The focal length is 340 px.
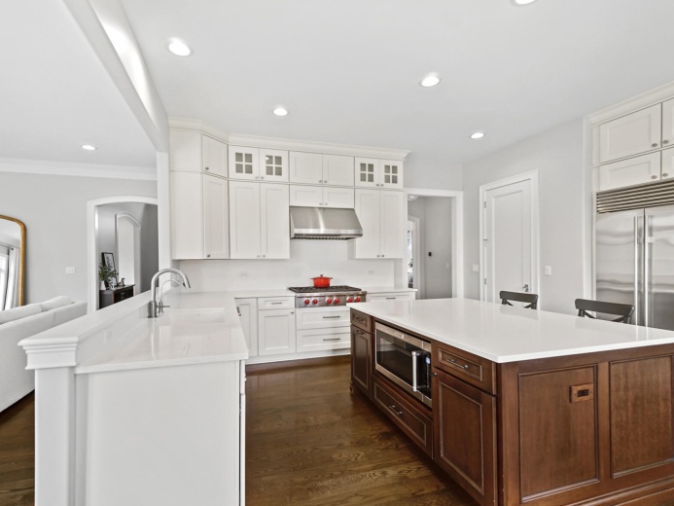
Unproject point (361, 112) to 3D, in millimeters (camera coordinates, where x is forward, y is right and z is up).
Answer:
(3410, 235, 1397)

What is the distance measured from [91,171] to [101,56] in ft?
11.4

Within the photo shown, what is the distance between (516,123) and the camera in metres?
3.75

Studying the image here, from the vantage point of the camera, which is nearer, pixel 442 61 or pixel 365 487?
pixel 365 487

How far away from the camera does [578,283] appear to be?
3.60m

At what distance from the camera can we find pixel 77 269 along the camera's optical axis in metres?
4.47

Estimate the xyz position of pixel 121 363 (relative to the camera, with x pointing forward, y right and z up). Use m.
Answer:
(1.27, -0.82, -0.42)

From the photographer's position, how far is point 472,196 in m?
5.10

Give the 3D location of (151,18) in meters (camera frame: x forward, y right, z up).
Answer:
(1.99, -1.10, 1.39)

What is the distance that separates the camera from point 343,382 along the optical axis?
3.34 meters

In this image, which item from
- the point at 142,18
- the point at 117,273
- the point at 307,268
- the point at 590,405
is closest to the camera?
the point at 590,405

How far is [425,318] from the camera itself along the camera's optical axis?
2.26 m

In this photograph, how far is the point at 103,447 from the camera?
4.17 feet

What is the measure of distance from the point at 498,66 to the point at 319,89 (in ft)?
4.60

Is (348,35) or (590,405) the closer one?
(590,405)

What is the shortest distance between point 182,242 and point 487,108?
337 centimetres

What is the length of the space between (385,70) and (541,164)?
96.5 inches

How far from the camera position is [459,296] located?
5371mm

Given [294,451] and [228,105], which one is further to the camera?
[228,105]

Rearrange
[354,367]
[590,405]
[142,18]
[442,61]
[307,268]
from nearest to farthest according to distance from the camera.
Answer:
[590,405] → [142,18] → [442,61] → [354,367] → [307,268]

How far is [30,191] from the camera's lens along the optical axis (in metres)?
4.30

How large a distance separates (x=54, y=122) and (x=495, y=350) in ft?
12.9

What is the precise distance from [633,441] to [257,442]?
2.07 meters
